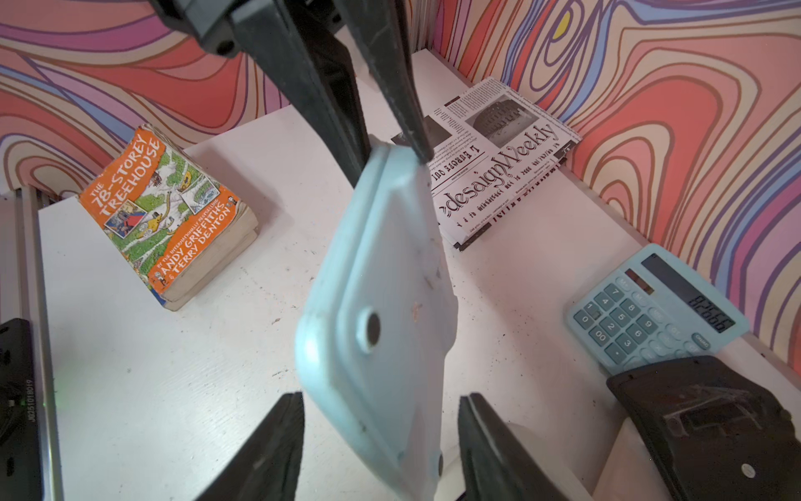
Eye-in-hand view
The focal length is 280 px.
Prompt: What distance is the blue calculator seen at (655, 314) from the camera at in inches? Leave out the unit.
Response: 12.9

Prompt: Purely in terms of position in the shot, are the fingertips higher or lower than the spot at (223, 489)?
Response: higher

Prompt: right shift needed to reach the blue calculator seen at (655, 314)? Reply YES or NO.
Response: YES

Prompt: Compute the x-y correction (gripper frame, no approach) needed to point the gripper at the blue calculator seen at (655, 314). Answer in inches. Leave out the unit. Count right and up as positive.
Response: (12.3, -4.7)

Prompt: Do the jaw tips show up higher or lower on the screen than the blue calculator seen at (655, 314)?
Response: lower

